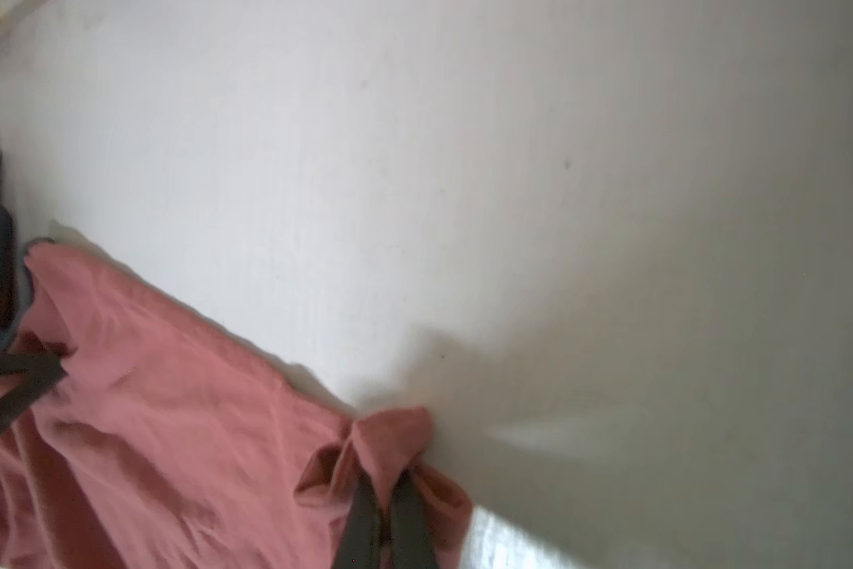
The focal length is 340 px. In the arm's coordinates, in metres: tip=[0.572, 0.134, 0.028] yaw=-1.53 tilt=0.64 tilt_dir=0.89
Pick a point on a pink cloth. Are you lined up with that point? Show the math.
Pink cloth: pixel (168, 484)
Going straight down, the gripper lands at: (395, 466)
Error right in the image ≈ -0.131 m
Error up in the image ≈ -0.045 m
Image right, in the arm's axes = (cos(yaw), sin(yaw)) = (cos(-1.53), sin(-1.53)) = (0.041, -0.999)
Image up, in the arm's axes = (-sin(yaw), cos(yaw)) = (0.999, 0.041)
Move = error right × image right + error up × image up = -0.131 × (0.041, -0.999) + (-0.045) × (0.999, 0.041) = (-0.050, 0.129) m
Target = tip + move = (0.572, 0.134) + (-0.050, 0.129) = (0.522, 0.263) m
Length of the move = √((-0.050)² + 0.129²) = 0.138 m
Lined up (within 0.02 m)? 0.138 ≥ 0.02, so no
